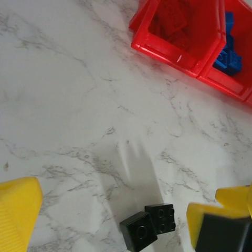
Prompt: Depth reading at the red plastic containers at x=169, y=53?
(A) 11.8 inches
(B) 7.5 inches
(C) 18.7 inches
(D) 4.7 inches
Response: (A) 11.8 inches

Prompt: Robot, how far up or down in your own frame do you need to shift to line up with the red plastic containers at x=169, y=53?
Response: up: 0.6 inches

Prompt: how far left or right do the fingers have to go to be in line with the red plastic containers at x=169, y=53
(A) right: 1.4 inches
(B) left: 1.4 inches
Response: (A) right: 1.4 inches

